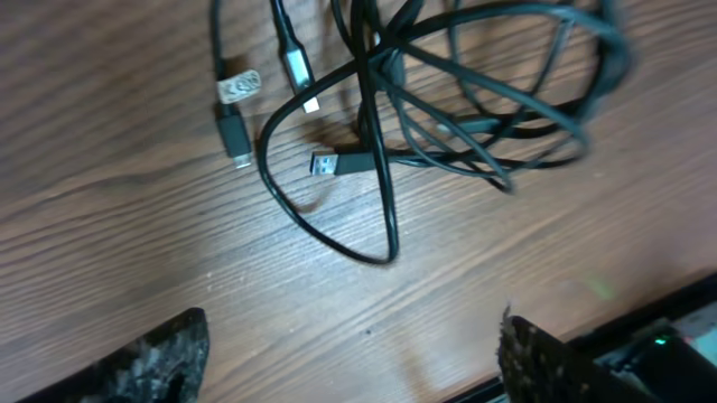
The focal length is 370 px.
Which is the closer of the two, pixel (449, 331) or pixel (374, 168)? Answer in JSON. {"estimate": "pixel (374, 168)"}
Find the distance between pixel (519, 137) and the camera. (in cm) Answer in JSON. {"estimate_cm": 23.1}
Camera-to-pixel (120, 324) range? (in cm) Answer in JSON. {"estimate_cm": 22.3}
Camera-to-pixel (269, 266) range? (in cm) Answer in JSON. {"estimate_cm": 23.3}
